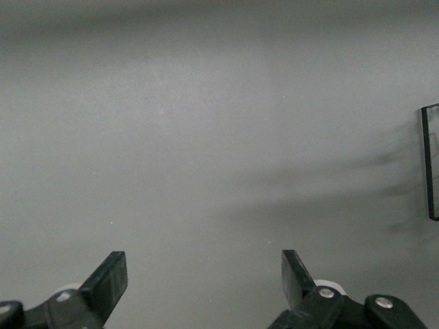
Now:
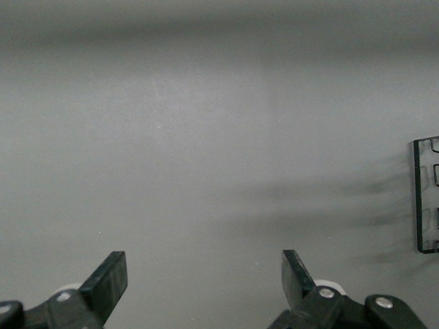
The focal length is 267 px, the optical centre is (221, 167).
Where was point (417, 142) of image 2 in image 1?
[425, 109]
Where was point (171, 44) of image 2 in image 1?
[168, 27]
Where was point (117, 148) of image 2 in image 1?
[122, 137]
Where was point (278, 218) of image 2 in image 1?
[288, 196]
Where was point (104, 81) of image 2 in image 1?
[103, 69]
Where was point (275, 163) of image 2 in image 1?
[282, 141]
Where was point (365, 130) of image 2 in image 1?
[372, 101]
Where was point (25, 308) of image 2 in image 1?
on the gripper
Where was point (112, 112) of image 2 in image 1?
[113, 100]
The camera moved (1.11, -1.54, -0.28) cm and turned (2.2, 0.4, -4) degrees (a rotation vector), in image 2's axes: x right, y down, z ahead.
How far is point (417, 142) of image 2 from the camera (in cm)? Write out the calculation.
In image 1: (425, 109)
Lens distortion: small
Without the rotation = (425, 109) rotated by (-2.2, -0.4, 4) degrees = (424, 134)
Shift in y = 134 - 142 = -8 px, too small to triangulate
Estimated depth ≈ 50.5 cm
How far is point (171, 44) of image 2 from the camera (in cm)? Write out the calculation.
In image 1: (168, 27)
Lens distortion: small
Without the rotation = (168, 27) rotated by (-2.2, -0.4, 4) degrees = (176, 36)
Shift in y = 36 - 44 = -8 px, too small to triangulate
Estimated depth ≈ 50.0 cm
